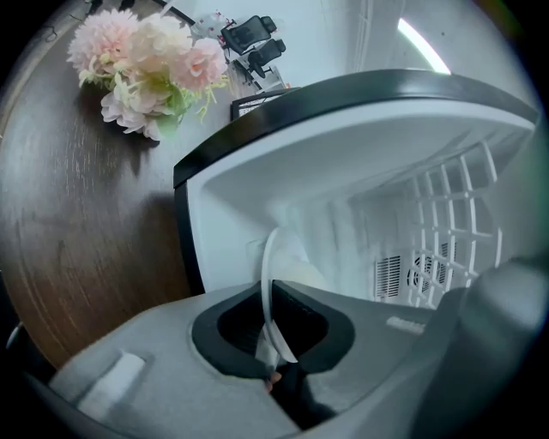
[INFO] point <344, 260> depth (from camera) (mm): 223
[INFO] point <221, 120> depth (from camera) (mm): 189
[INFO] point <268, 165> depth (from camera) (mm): 67
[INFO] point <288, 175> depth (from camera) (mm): 85
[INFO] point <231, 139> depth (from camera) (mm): 62
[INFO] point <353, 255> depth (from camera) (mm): 216
